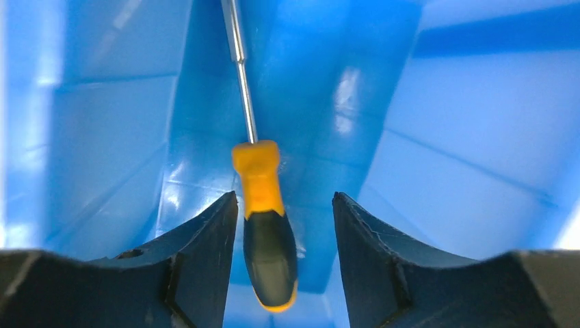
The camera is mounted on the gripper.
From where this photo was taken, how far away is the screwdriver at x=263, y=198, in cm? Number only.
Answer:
16.5
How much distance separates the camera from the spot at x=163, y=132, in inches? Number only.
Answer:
6.3
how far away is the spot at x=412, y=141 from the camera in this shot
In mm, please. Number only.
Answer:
162
